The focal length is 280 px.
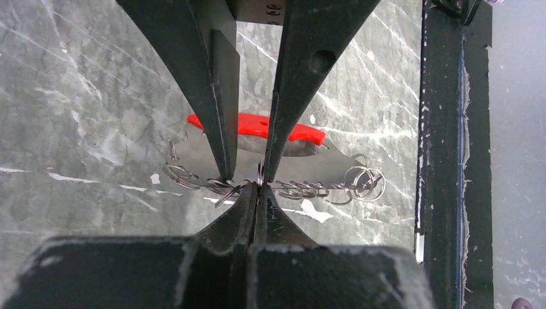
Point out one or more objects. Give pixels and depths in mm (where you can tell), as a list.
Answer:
- red tag (248, 124): 216 mm
- keyring (302, 188)

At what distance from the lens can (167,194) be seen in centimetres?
20.0

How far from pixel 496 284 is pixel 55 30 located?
0.486 m

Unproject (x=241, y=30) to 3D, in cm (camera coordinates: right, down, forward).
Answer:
(-2.6, -10.9, 23.9)

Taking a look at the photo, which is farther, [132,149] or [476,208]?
[476,208]

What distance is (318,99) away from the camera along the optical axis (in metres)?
0.261

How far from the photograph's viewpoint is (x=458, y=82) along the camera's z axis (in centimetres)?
34.1

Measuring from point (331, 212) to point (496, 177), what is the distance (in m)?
0.247

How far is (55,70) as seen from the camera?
18.4 cm

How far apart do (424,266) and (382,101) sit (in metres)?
0.177

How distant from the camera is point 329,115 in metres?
0.263

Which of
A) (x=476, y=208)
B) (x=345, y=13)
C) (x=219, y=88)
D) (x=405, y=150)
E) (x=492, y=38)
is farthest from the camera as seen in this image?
(x=492, y=38)

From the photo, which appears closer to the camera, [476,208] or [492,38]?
[476,208]

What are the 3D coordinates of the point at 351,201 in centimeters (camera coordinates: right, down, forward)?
(7.5, 4.2, 26.1)

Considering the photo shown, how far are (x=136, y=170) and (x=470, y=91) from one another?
1.272ft

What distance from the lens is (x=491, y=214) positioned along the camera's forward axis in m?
0.330

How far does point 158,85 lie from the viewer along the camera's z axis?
0.207 m

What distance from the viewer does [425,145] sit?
1.006ft
